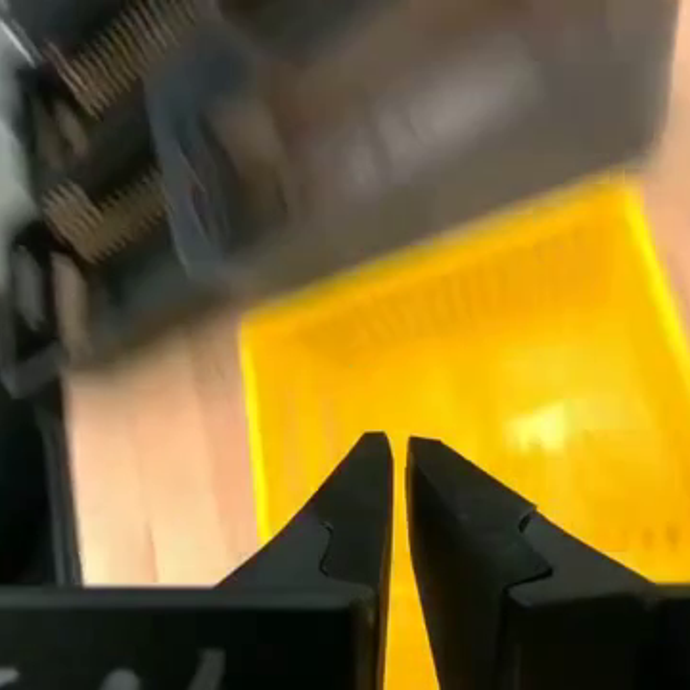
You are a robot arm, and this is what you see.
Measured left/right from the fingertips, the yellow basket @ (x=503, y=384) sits 5.2 cm to the right.
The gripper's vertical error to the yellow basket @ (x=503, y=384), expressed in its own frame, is 4.5 cm down.
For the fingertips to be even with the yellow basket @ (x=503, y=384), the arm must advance 13.1 cm.
